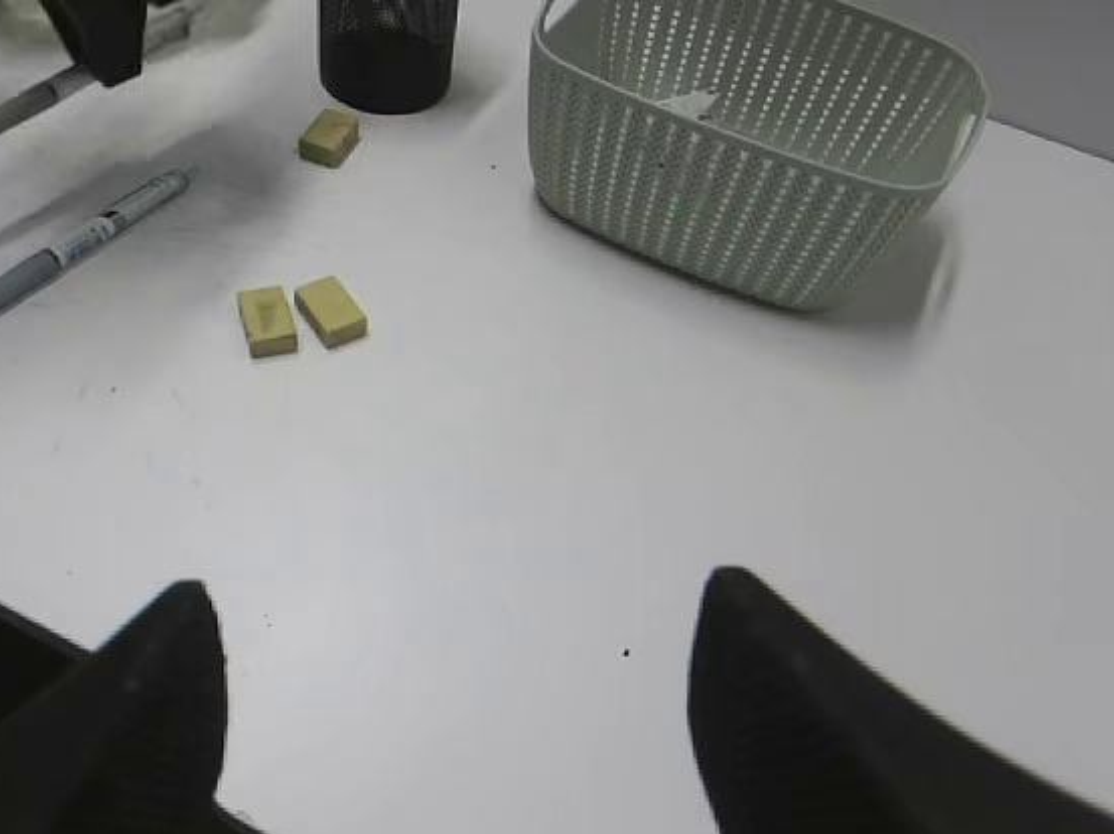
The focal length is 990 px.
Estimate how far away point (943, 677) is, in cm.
38.3
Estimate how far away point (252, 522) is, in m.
0.394
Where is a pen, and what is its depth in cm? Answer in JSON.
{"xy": [29, 276], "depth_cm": 45.2}
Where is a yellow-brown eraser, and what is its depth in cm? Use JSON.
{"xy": [323, 301], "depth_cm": 45.9}
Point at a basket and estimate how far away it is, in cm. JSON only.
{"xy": [748, 142], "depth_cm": 42.9}
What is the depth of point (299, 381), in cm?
44.0
